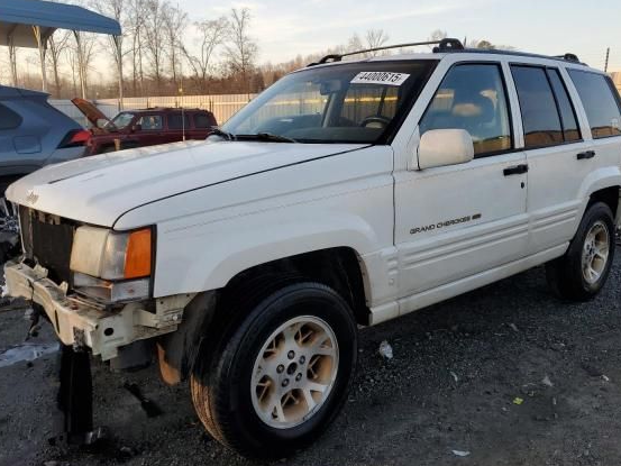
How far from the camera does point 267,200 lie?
267cm

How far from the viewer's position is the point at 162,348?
2672 millimetres

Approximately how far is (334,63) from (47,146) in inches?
154

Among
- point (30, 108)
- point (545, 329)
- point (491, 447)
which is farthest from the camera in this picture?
point (30, 108)

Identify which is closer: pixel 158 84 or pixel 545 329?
pixel 545 329

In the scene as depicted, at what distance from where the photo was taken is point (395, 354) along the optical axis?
4074mm

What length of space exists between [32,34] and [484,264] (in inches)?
779

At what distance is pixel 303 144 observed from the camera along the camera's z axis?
129 inches

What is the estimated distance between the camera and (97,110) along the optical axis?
14144 mm

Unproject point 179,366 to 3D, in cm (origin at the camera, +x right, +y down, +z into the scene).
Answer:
(-58, 59, 257)

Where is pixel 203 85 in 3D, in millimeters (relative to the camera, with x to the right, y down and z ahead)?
(-8455, -11675, 46886)

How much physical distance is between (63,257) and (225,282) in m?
0.80

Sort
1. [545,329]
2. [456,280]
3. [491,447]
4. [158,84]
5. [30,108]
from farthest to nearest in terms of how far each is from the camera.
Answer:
1. [158,84]
2. [30,108]
3. [545,329]
4. [456,280]
5. [491,447]

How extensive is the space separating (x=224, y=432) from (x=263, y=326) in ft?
1.67

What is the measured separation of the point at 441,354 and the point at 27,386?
8.89ft

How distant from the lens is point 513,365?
3.90m

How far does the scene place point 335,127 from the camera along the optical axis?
348 centimetres

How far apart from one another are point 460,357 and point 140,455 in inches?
86.3

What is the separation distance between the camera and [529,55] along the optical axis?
14.4ft

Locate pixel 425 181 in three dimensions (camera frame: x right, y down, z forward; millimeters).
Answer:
(649, -292, 3292)

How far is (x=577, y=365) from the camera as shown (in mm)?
3886

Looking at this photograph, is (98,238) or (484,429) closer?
(98,238)

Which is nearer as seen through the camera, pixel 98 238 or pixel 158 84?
pixel 98 238
